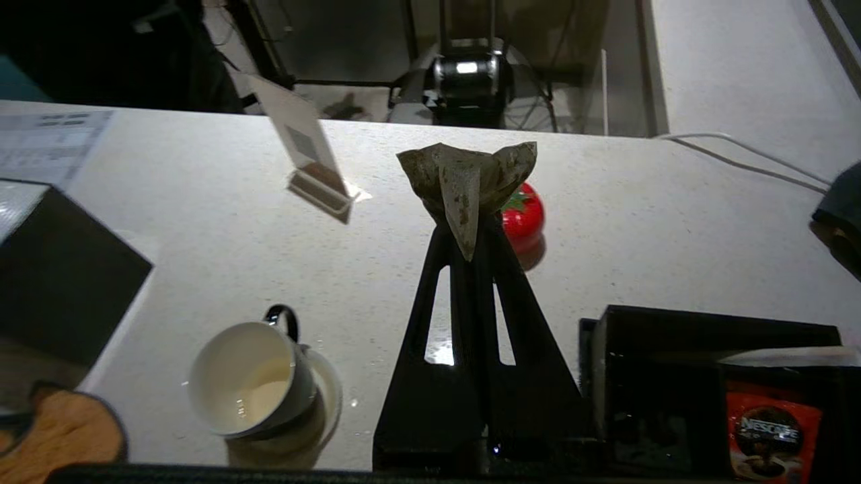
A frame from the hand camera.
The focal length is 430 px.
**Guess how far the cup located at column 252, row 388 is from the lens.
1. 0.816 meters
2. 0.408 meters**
2

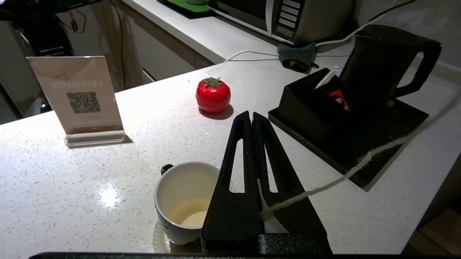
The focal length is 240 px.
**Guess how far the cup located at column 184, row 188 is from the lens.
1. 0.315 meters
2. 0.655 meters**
1

